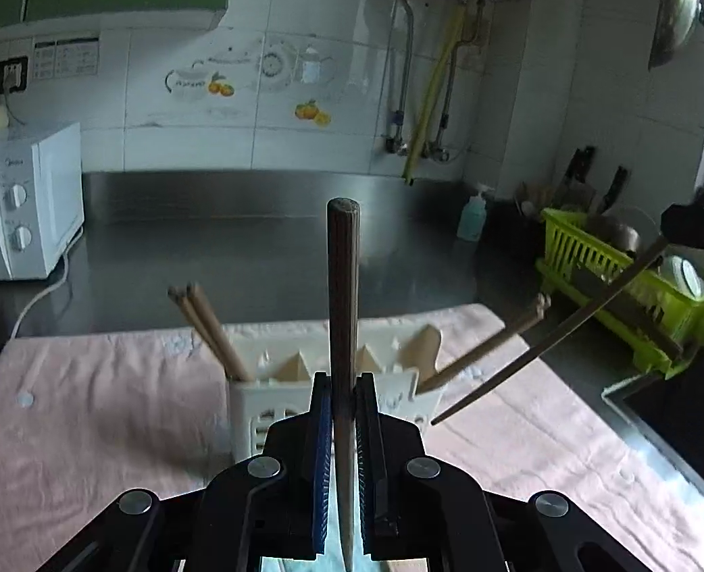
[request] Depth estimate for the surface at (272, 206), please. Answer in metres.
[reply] 1.065
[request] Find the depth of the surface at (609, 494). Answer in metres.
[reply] 0.372
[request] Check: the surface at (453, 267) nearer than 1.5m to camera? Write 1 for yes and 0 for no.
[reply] 1
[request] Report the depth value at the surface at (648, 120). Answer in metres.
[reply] 0.831
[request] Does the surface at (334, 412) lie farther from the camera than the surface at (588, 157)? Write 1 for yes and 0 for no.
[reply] 0
